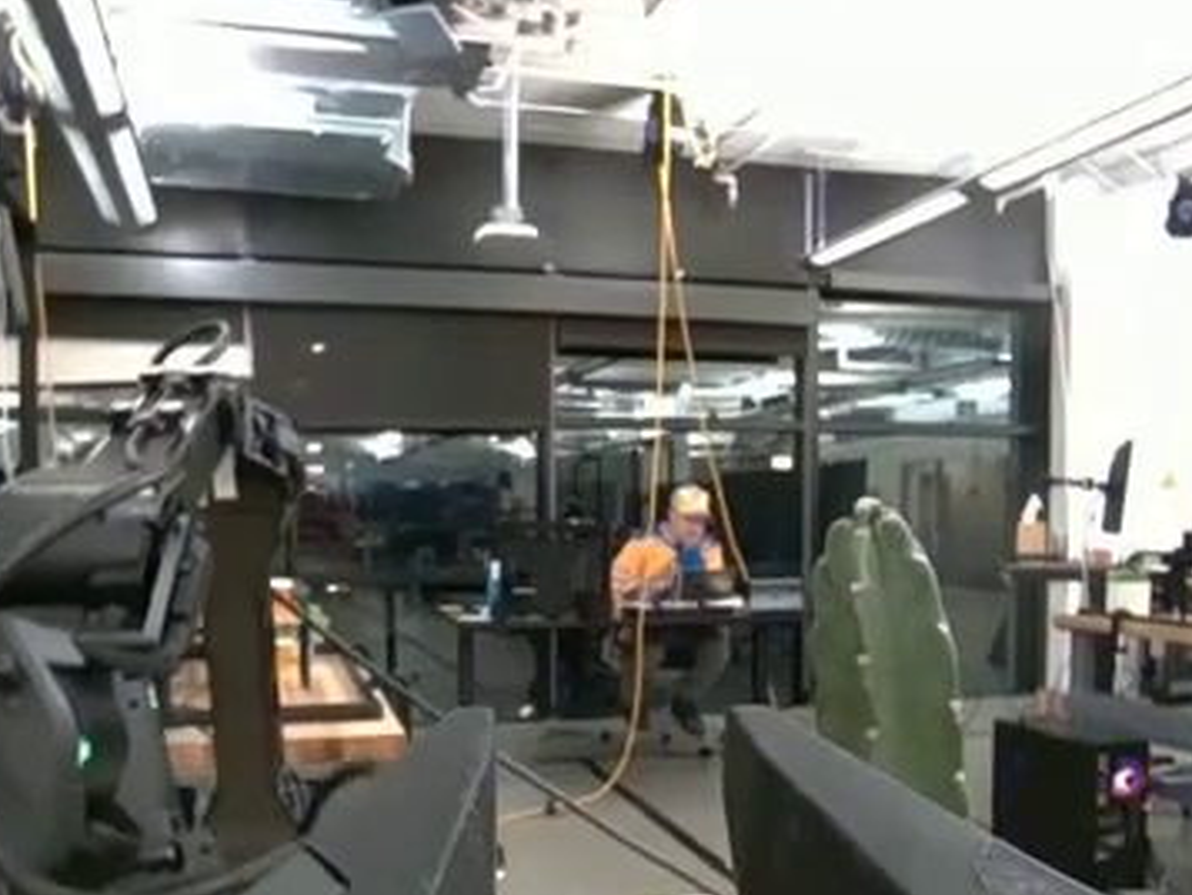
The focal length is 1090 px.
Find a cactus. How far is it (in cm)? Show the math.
Pixel: (883, 639)
Endpoints: (814, 664), (957, 652)
Size in the image = sqrt((957 - 814)^2 + (664 - 652)^2) = 144 px
Real size ≈ 6.2 cm
Distance = focal length * real size / size in the image = 1090 * 6.2 / 144 = 46.9 cm
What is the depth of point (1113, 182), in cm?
539.1
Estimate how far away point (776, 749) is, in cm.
9.7
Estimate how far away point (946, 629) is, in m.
0.479
